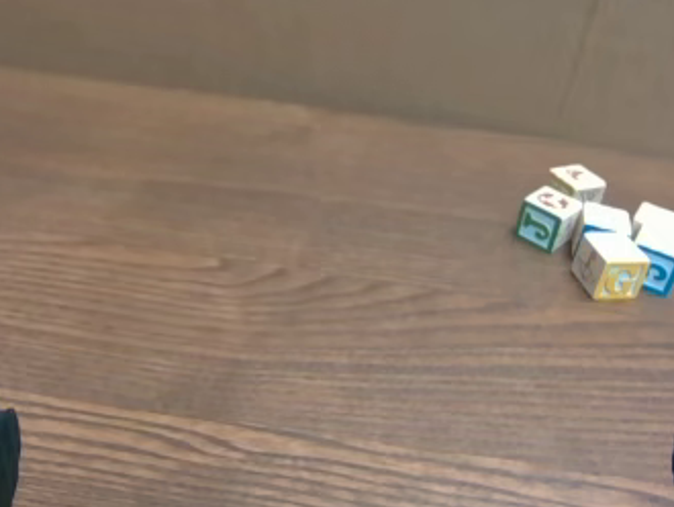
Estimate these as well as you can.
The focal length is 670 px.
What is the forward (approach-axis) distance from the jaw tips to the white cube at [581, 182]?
Close to 36.1 cm.

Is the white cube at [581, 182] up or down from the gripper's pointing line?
Move the gripper down.

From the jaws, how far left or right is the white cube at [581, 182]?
18.5 cm right, roughly.

